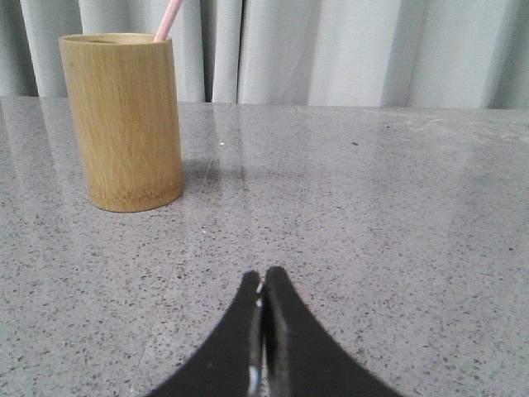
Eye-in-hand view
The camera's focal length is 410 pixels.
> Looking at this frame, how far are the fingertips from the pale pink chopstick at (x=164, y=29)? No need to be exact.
242 mm.
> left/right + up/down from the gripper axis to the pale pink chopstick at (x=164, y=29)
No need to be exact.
75 mm to the left; 75 mm up.
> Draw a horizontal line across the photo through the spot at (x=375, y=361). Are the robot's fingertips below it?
No.
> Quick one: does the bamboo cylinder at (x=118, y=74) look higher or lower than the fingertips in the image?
Higher.
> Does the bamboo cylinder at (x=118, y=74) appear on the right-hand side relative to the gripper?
No.
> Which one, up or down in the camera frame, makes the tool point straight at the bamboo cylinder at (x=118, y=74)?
Up.
